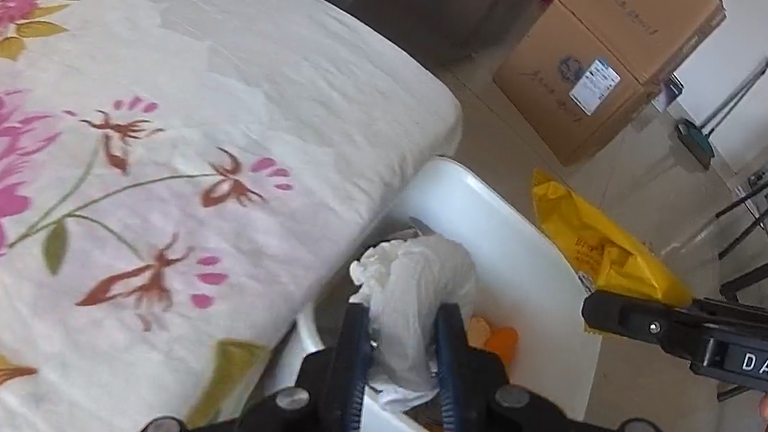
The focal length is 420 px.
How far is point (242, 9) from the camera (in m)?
0.29
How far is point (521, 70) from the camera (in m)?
1.03
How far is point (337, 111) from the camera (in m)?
0.26
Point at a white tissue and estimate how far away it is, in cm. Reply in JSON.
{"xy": [404, 280], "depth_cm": 11.2}
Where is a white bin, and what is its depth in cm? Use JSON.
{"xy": [530, 289], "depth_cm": 39.9}
